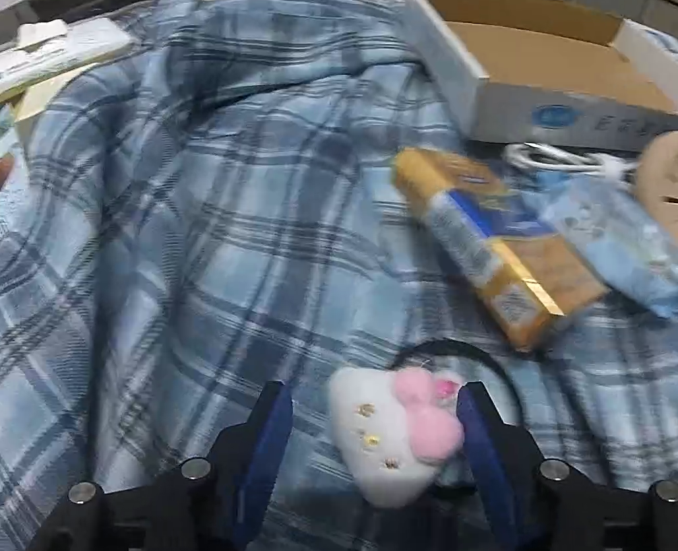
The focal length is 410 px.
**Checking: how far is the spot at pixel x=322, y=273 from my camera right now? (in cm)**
16.0 cm

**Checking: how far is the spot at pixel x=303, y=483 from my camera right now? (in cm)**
12.3 cm

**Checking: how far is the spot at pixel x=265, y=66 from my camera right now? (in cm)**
22.7 cm

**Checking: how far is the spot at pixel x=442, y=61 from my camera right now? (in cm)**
21.1 cm

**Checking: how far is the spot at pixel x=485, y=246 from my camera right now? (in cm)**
12.7 cm

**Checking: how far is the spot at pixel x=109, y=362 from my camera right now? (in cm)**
13.0 cm

